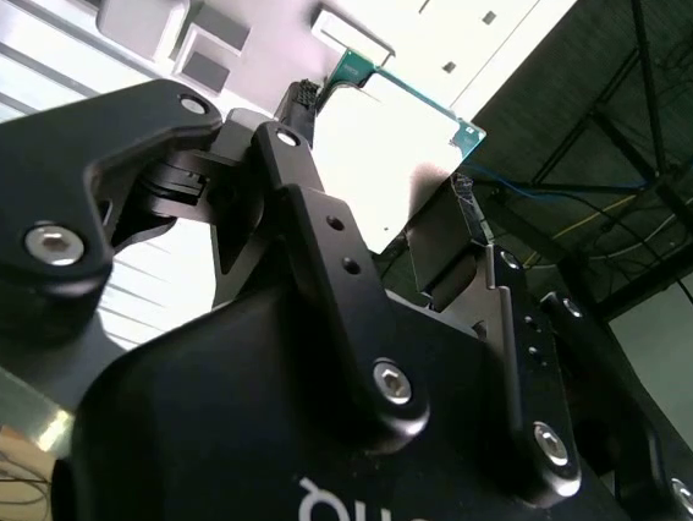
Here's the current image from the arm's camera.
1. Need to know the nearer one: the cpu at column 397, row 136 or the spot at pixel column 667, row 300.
The cpu at column 397, row 136.
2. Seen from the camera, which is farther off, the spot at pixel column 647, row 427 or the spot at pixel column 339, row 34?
I think the spot at pixel column 339, row 34.
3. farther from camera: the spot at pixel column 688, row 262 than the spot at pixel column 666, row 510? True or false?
True
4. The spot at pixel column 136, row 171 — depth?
Close to 9.0 centimetres.
